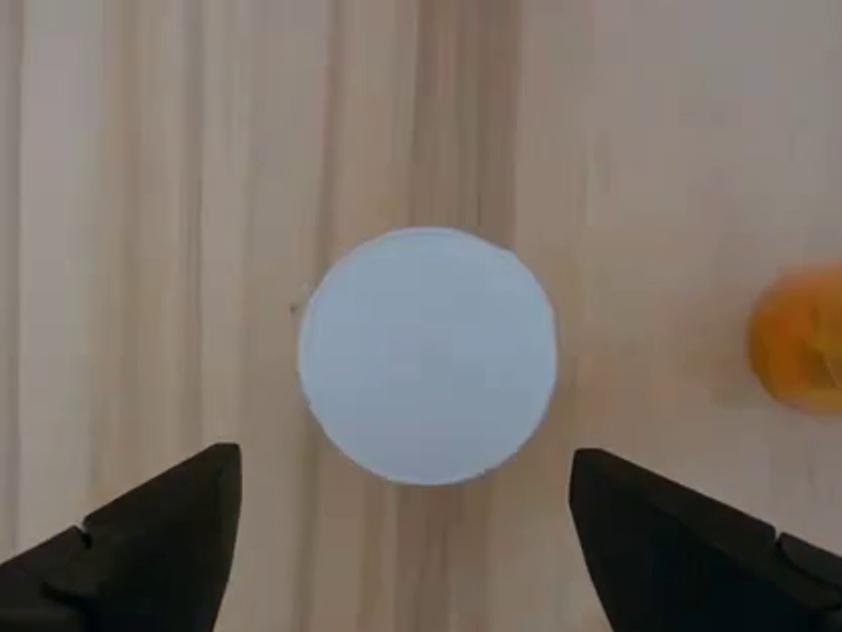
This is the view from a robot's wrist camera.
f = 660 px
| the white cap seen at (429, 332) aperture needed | 0.044 m |
